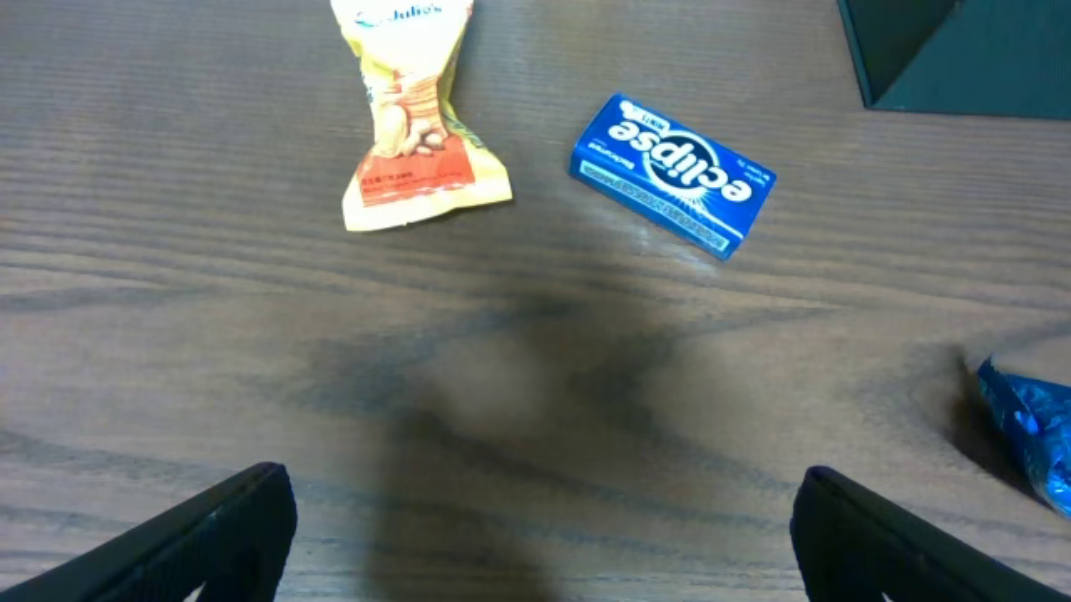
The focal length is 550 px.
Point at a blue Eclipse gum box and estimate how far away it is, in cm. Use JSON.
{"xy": [656, 166], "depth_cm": 21.5}
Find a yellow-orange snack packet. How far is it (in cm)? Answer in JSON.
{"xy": [429, 173], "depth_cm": 21.0}
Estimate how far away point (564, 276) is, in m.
0.220
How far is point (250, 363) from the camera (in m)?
0.201
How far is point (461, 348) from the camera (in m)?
0.207
